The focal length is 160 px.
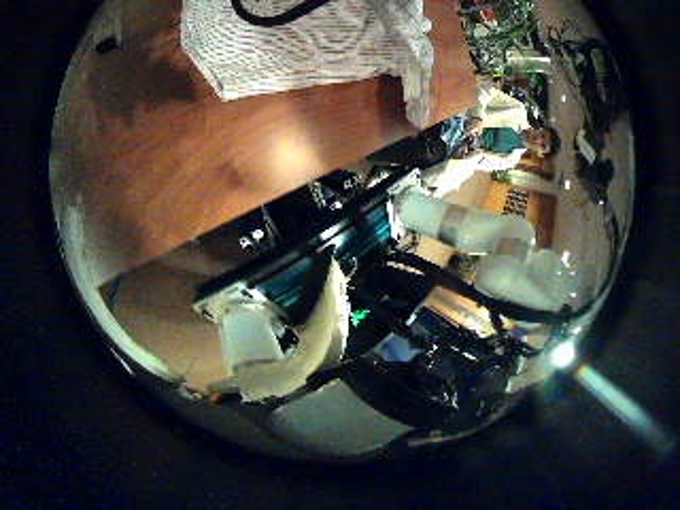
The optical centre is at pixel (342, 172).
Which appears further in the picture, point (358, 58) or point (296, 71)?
point (358, 58)

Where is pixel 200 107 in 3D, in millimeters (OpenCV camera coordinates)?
(-140, -64, 118)

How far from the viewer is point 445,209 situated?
0.30 metres

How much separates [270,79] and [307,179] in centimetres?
12.2

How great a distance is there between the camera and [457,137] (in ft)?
2.25

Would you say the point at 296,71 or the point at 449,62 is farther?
the point at 449,62

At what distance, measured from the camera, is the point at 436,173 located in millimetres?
675

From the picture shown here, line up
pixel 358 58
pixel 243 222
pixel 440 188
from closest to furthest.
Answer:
pixel 358 58 < pixel 243 222 < pixel 440 188

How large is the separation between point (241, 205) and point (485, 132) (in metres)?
1.27

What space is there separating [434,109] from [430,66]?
0.10 m

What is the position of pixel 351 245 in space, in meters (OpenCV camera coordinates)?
(0.020, 0.162, 0.337)

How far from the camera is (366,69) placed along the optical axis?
0.20 m

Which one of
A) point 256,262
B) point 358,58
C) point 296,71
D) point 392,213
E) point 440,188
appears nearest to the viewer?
point 296,71

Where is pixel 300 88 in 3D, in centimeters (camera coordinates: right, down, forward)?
(-4.8, -9.7, 16.9)

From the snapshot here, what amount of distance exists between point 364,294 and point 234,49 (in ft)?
1.48

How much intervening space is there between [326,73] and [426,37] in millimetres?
276

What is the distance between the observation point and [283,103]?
16.5cm

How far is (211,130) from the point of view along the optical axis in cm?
12.9

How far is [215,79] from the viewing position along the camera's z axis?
0.11 metres

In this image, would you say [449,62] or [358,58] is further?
[449,62]

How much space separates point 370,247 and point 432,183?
0.49m

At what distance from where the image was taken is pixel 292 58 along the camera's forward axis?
0.490ft

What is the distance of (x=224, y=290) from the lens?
189 mm
